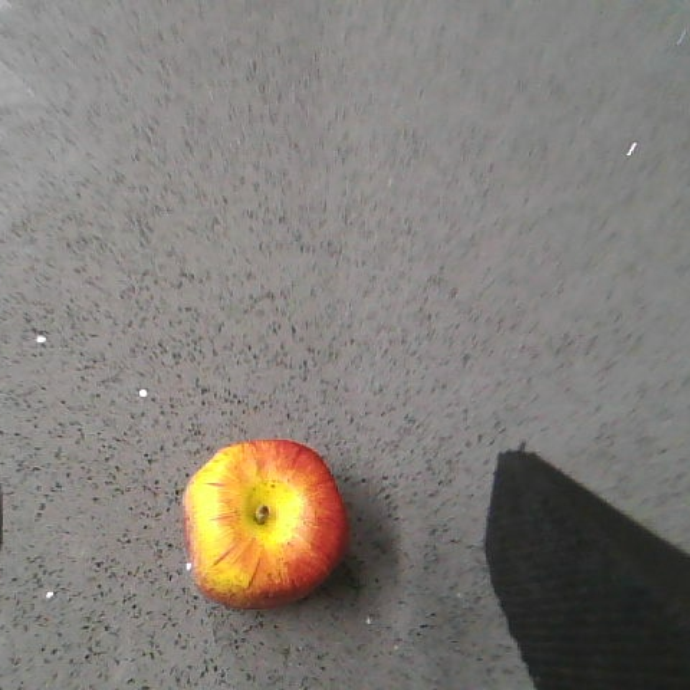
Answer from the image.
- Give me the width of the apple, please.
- 66 millimeters
